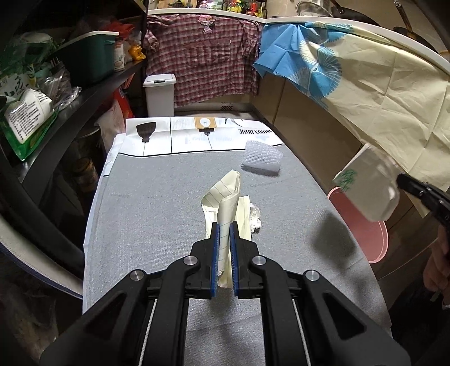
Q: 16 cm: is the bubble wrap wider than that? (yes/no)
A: No
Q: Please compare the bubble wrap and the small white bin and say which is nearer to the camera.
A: The bubble wrap
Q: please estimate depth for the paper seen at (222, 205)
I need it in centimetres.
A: 12.5 cm
